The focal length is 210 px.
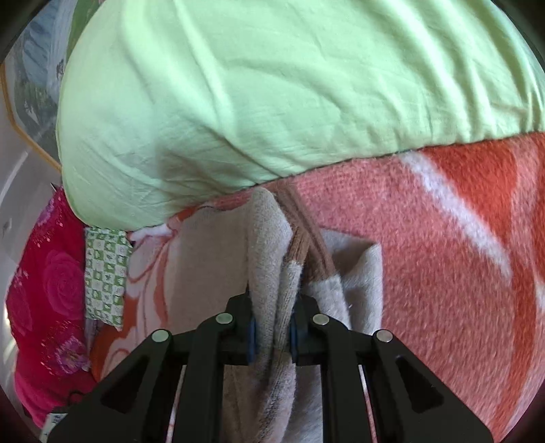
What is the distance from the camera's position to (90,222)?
528mm

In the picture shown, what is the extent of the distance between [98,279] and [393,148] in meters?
0.83

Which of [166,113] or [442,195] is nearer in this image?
[442,195]

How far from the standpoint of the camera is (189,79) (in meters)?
0.13

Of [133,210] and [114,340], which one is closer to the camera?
[133,210]

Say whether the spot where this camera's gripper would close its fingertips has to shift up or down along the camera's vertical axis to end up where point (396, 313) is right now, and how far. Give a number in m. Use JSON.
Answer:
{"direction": "down", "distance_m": 0.032}

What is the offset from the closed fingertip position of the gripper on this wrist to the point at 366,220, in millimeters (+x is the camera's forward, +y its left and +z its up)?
(32, -77, 41)

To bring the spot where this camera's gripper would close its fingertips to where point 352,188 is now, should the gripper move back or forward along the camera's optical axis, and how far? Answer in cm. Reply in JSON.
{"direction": "forward", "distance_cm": 4.0}

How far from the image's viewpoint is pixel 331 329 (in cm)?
7.0

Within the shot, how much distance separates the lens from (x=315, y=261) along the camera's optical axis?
110 millimetres

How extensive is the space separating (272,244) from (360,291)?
0.266ft

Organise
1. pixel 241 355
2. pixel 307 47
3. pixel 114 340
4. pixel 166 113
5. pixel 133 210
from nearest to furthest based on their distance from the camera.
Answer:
pixel 241 355 < pixel 307 47 < pixel 166 113 < pixel 133 210 < pixel 114 340

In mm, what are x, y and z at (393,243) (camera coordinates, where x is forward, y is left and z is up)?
(148, -98, -14)

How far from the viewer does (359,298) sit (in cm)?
13.4

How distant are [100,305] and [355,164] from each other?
810 mm

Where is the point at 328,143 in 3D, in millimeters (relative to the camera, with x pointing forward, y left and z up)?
(156, -46, 66)

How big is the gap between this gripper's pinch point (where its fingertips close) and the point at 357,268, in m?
0.06

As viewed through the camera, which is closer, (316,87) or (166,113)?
(316,87)

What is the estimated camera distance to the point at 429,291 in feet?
0.40

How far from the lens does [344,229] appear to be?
169mm

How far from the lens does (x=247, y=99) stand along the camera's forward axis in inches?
5.41

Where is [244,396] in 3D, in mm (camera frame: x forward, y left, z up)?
(81, 14, -87)

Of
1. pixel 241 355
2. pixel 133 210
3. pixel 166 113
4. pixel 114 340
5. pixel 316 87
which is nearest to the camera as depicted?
pixel 241 355

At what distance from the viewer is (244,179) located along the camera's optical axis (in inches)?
8.87

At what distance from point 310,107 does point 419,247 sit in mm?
137

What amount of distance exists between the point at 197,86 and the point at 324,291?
17.3 centimetres

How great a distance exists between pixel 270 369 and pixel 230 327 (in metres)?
0.03
